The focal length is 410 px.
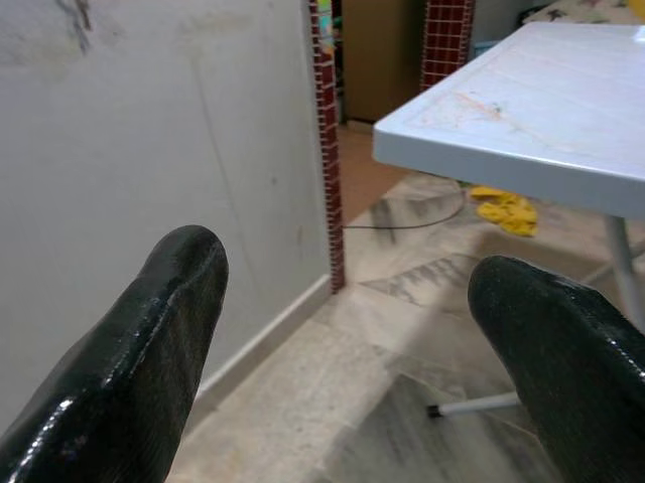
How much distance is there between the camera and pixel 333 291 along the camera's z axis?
1303 mm

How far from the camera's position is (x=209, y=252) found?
9.2cm

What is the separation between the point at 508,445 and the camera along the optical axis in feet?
2.925

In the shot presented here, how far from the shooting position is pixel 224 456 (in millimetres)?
913

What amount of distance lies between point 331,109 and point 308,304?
1.826 ft

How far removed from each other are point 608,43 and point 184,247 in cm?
105.2

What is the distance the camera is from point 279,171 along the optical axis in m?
0.971

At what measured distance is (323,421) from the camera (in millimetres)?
965

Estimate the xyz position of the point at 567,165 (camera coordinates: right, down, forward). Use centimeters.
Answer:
(23.8, -7.4, 39.8)

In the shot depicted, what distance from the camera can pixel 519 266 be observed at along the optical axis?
8.9 centimetres

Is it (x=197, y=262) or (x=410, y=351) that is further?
(x=410, y=351)

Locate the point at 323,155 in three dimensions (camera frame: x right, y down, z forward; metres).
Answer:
(-0.005, -0.223, 1.063)

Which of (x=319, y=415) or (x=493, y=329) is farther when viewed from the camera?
(x=319, y=415)

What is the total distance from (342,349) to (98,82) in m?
0.844

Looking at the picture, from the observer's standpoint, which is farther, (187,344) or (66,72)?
(66,72)

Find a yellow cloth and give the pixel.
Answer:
(508, 210)

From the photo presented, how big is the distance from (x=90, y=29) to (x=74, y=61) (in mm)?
52

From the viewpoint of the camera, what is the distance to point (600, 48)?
80.4cm
